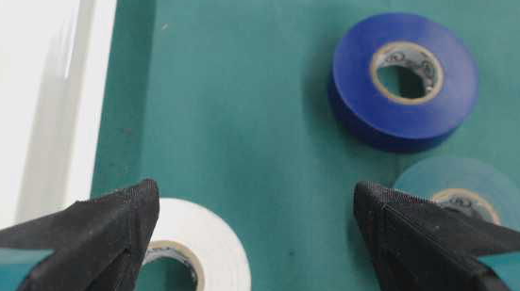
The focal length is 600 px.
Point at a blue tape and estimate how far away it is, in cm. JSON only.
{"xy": [391, 123], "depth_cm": 29.1}
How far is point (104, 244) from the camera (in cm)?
12.4
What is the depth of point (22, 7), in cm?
32.2
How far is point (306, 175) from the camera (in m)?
0.297
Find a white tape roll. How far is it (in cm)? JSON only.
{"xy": [192, 234], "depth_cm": 26.3}
